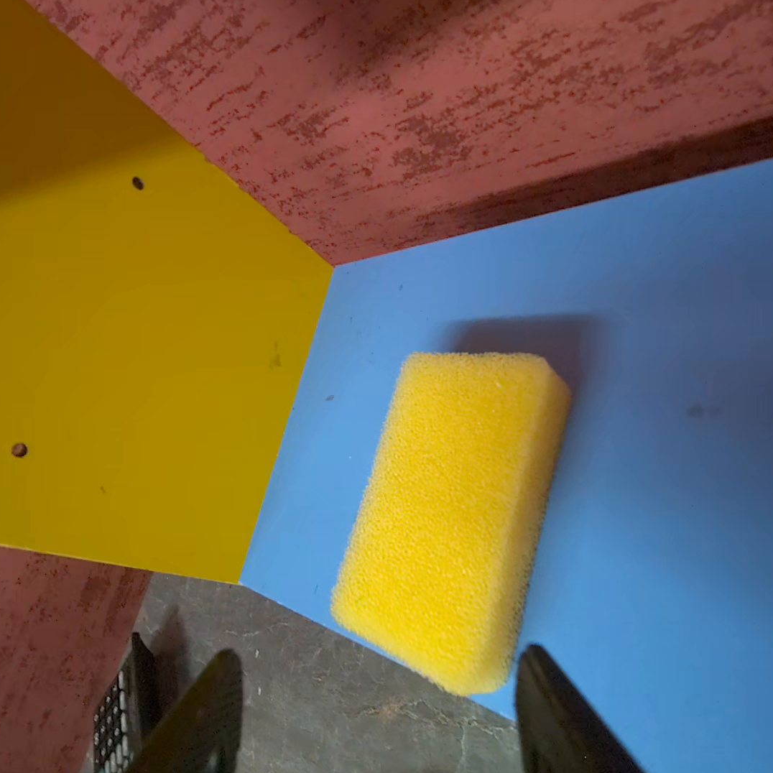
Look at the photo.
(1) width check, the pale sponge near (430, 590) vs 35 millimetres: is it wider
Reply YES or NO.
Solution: YES.
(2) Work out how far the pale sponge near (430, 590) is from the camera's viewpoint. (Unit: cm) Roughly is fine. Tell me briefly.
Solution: From where the picture was taken, the pale sponge near (430, 590) is about 17 centimetres away.
